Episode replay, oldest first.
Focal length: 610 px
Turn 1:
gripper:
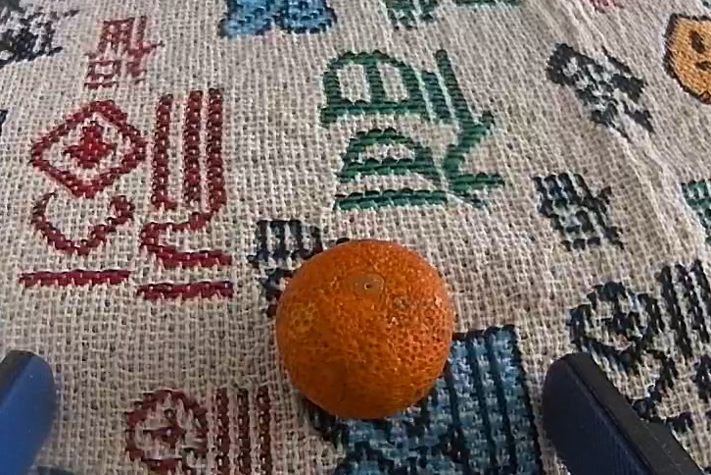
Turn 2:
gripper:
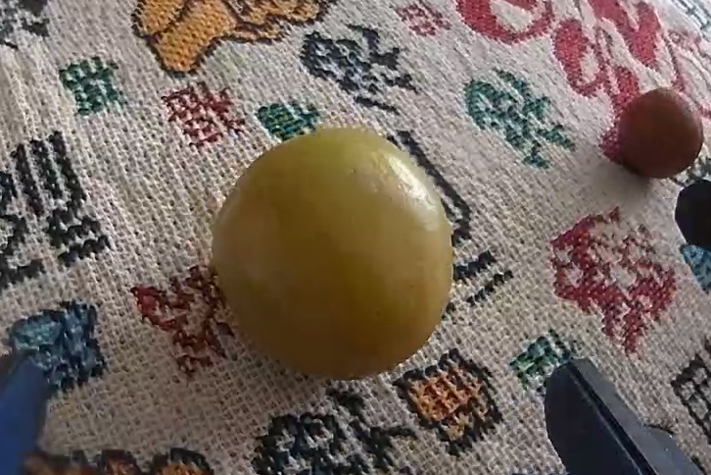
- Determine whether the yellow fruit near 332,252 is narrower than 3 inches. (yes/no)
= yes
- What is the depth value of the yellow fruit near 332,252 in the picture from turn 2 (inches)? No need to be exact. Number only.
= 4
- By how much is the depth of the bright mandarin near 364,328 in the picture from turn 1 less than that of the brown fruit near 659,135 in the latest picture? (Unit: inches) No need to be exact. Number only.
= 3
